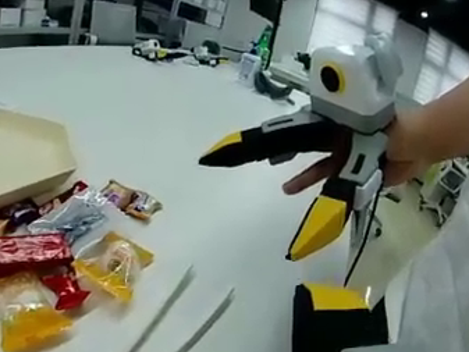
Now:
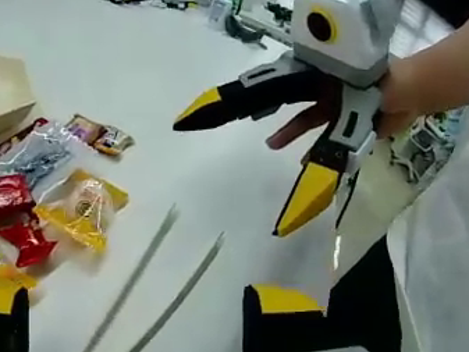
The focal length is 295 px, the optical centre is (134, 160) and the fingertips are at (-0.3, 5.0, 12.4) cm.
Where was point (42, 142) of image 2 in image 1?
[81, 206]
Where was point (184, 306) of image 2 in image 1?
[196, 348]
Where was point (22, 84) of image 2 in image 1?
[64, 148]
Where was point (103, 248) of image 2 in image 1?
[129, 299]
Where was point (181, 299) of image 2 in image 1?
[194, 342]
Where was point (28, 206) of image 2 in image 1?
[67, 260]
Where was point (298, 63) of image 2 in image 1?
[314, 115]
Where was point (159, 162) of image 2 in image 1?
[183, 224]
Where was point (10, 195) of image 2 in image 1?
[53, 250]
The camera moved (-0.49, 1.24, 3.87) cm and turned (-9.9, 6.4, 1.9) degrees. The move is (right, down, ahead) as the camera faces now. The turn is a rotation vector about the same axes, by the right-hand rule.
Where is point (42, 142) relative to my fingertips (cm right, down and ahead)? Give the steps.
In image 1: (81, 206)
Lens distortion: too large to triangulate
Estimated depth ≈ 23.5 cm
Right of the camera ≈ -7.6 cm
Down from the camera ≈ -1.5 cm
Offset = (right, down, depth) - fingertips = (-7.6, -1.5, 23.5) - (-0.3, 5.0, 12.4) = (-7.3, -6.5, 11.1) cm
Is that point where the fingertips would close? no
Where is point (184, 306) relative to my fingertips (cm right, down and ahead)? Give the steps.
In image 1: (196, 348)
Lens distortion: too large to triangulate
Estimated depth ≈ 17.3 cm
Right of the camera ≈ 3.3 cm
Down from the camera ≈ 9.5 cm
Offset = (right, down, depth) - fingertips = (3.3, 9.5, 17.3) - (-0.3, 5.0, 12.4) = (3.6, 4.5, 4.9) cm
Is that point where the fingertips would close? no
